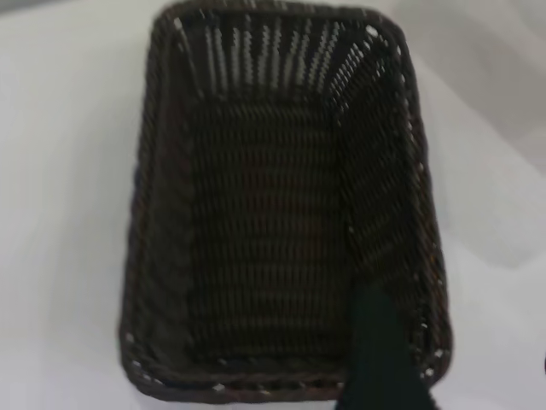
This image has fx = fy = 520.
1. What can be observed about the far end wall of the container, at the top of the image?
It shows a row of slender gaps between dark strands, through which the pale surface behind is visible.
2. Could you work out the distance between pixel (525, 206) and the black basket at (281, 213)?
about 242 mm
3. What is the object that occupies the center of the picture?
A dark rectangular woven basket
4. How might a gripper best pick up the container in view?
It should grasp the container firmly by one side of its raised rim and lift it steadily.
